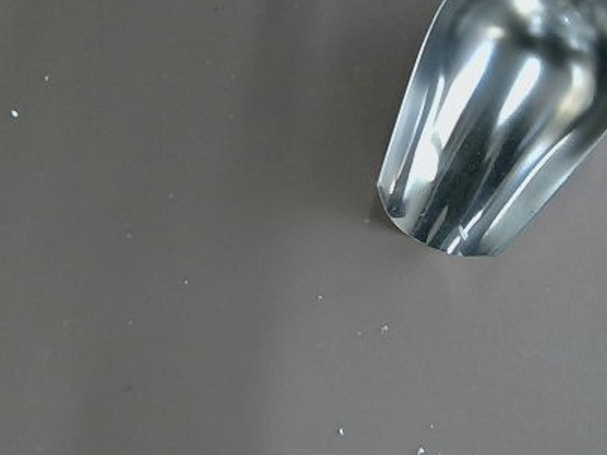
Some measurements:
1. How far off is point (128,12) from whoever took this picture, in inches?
14.1 inches
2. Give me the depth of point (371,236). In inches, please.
13.9 inches
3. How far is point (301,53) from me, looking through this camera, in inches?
14.0 inches
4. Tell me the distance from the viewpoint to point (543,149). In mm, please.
324 millimeters
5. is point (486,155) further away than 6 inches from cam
Yes
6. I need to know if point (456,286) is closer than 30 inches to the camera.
Yes
